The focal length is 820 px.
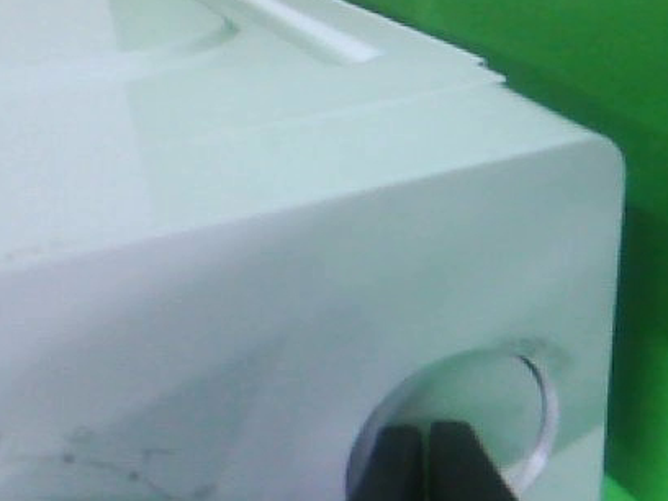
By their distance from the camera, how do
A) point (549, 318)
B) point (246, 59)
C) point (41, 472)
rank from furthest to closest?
point (246, 59) > point (549, 318) > point (41, 472)

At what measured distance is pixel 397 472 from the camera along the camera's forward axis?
9.9 cm

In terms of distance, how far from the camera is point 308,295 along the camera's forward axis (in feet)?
0.35

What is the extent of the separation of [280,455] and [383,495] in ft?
0.07

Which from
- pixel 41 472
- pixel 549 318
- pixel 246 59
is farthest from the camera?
pixel 246 59

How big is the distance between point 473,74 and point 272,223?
0.06 m

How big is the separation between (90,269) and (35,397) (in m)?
0.02

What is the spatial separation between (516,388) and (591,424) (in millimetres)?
19

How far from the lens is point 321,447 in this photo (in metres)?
0.11

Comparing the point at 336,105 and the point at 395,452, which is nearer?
the point at 395,452

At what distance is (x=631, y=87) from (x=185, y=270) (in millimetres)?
77

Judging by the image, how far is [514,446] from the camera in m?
0.13

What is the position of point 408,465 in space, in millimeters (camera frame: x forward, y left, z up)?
(101, -9, -27)

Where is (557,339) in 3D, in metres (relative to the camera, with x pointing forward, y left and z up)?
(0.123, -0.034, -0.014)

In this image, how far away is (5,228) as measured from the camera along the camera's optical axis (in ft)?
0.32

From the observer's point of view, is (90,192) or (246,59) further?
(246,59)

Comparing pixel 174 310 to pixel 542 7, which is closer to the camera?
pixel 174 310

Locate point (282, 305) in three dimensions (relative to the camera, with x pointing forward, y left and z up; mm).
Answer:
(104, 6, -7)

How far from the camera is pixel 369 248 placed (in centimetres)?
10.6

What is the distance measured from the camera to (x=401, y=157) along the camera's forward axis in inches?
4.43

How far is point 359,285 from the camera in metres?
0.11

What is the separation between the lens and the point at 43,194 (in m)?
0.11
